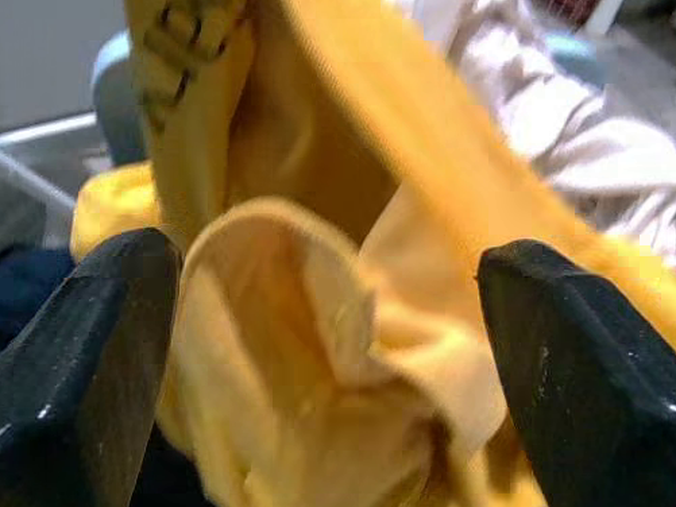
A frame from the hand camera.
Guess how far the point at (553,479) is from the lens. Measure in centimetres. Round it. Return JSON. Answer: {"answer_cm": 8}
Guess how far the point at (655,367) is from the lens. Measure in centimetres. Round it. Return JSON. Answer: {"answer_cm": 6}
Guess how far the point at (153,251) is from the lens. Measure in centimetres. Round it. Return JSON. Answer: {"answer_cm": 9}
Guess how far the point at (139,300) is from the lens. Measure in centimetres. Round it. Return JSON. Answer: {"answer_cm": 8}
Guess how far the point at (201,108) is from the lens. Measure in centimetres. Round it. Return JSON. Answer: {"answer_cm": 17}
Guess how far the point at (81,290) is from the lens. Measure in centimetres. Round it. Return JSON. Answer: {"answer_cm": 7}
